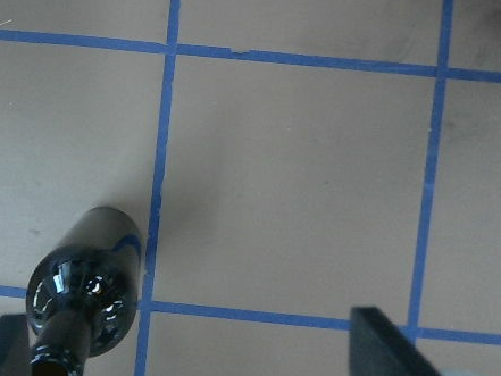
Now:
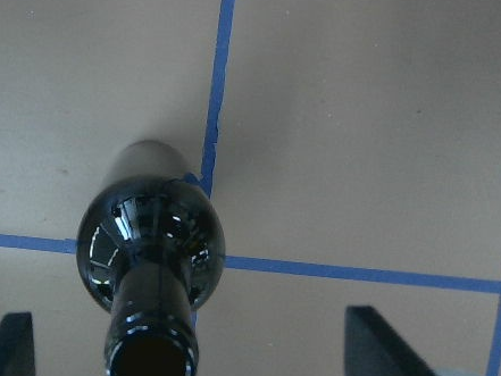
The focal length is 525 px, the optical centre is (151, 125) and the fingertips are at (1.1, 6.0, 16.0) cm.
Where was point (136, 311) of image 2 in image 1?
[45, 344]
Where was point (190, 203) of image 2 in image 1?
[110, 267]
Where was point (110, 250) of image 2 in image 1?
[46, 300]
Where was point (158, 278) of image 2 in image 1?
[71, 323]
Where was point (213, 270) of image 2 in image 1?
[126, 316]
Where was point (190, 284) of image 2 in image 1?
[100, 328]
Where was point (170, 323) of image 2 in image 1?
[65, 354]
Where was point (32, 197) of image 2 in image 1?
[10, 252]
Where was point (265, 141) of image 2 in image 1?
[199, 207]
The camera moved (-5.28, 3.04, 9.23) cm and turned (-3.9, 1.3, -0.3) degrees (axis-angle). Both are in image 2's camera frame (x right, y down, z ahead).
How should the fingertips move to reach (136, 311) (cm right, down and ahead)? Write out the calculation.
In image 1: (45, 344)
Lens distortion: small
Corrected for the turn = (45, 344) rotated by (3.9, -1.3, 0.3) degrees = (34, 304)
Disparity in x = 34 - 136 = -102 px
Pixels from centre = 34 - 151 = -117 px
Depth = (focal length × move right - pixels from centre × move ahead) / disparity = (525 × (-5.28) - (-117) × 9.23) / (-102) = (-2772 - (-1079.91)) / (-102) = -1692.09 / (-102) = 16.6 cm
Right of the camera = (x - centre x) × depth / focal length = (136 - 151) × 16.6 / 525 = -0.5 cm
Down from the camera = (y - centre y) × depth / focal length = (311 - 125) × 16.6 / 525 = 5.9 cm
From the fingertips = (right, down, depth) - fingertips = (-0.5, 5.9, 16.6) - (1.1, 6.0, 16.0) = (-1.6, -0.1, 0.6) cm
If I closed now, would that point be between the fingertips? maybe
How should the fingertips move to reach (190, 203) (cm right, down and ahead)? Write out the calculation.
In image 1: (110, 267)
Lens distortion: small
Corrected for the turn = (110, 267) rotated by (3.9, -1.3, 0.3) degrees = (98, 229)
Disparity in x = 98 - 190 = -92 px
Pixels from centre = 98 - 151 = -53 px
Depth = (focal length × move right - pixels from centre × move ahead) / disparity = (525 × (-5.28) - (-53) × 9.23) / (-92) = (-2772 - (-489.19)) / (-92) = -2282.81 / (-92) = 24.8 cm
Right of the camera = (x - centre x) × depth / focal length = (190 - 151) × 24.8 / 525 = 1.8 cm
Down from the camera = (y - centre y) × depth / focal length = (203 - 125) × 24.8 / 525 = 3.7 cm
From the fingertips = (right, down, depth) - fingertips = (1.8, 3.7, 24.8) - (1.1, 6.0, 16.0) = (0.7, -2.3, 8.8) cm
If I closed now, would that point be between the fingertips? no
